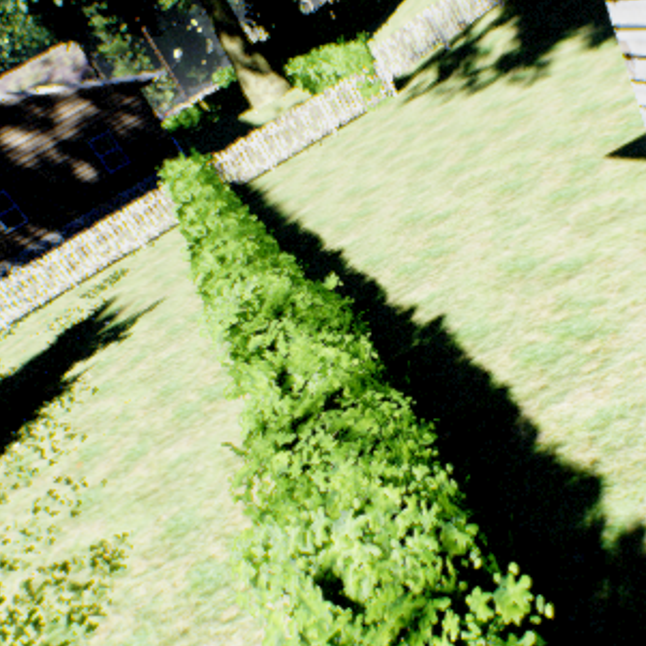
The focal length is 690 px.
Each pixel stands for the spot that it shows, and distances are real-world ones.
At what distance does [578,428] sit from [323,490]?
9.14 ft

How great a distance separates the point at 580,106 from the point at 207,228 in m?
7.64

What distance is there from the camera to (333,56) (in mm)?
23943

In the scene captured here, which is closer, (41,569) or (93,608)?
(93,608)

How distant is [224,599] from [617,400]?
3994 millimetres

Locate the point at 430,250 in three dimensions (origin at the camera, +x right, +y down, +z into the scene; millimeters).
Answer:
(1758, -1160, 10865)

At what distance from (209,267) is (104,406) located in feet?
14.6

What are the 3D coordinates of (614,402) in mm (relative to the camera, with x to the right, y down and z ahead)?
(2578, 700, 5771)

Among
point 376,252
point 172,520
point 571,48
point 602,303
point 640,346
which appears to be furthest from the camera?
point 571,48

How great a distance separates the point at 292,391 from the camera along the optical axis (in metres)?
5.64

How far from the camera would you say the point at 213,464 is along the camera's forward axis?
342 inches

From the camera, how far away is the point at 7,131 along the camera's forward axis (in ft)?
99.7

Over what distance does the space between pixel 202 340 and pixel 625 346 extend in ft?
27.1

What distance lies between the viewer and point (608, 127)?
11.3 m

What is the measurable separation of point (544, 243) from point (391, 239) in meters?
3.68

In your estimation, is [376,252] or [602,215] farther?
[376,252]

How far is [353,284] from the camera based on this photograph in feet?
37.2

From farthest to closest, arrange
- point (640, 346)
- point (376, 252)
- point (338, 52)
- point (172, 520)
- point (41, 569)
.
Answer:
point (338, 52), point (376, 252), point (41, 569), point (172, 520), point (640, 346)

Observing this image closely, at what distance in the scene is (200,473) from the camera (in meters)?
8.68

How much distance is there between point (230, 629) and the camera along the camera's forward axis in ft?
19.8

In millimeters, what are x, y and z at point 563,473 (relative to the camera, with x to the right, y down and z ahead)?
(1983, 1233, 5419)

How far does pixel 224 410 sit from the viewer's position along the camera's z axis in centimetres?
983
